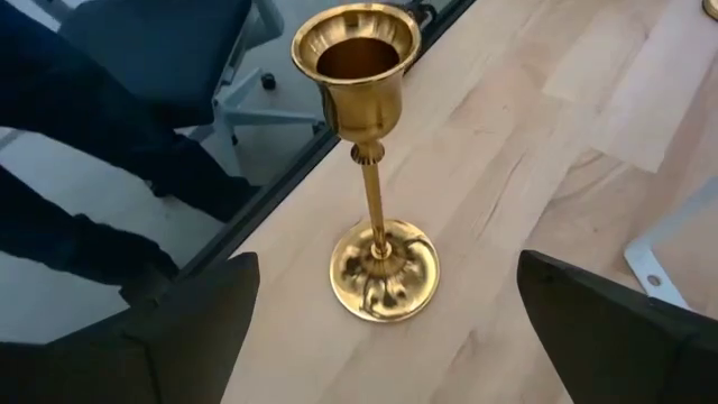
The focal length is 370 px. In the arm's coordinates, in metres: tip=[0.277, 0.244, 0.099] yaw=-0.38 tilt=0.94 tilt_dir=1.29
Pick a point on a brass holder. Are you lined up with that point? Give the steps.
Brass holder: pixel (370, 168)
Where the gripper would land if lowered vertically: (400, 345)
Gap right in the image ~ -0.006 m
Gap up in the image ~ 0.039 m
Image right, in the arm's axes = (cos(yaw), sin(yaw)) = (cos(-0.38), sin(-0.38)) = (0.929, -0.371)
Image up, in the arm's axes = (-sin(yaw), cos(yaw)) = (0.371, 0.929)
Move = gap right * image right + gap up * image up = -0.006 * (0.929, -0.371) + 0.039 * (0.371, 0.929) = (0.009, 0.038) m
New position = tip + move = (0.277, 0.244) + (0.009, 0.038) = (0.286, 0.282) m
Length of the move = sqrt(0.009**2 + 0.038**2) = 0.039 m
Lined up (within 0.02 m)? 0.039 >= 0.02, so no
